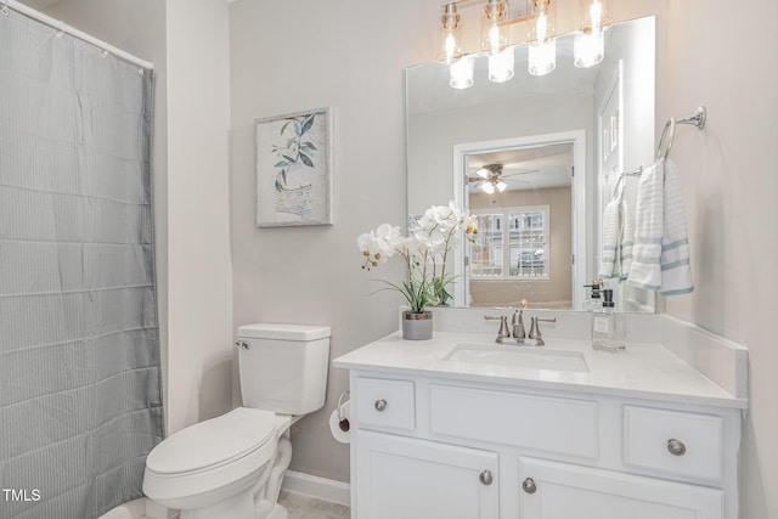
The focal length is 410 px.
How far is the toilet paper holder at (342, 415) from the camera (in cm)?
154.1
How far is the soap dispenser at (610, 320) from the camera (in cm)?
140.2
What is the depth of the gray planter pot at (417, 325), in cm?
159.3
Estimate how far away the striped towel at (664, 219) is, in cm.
113.5
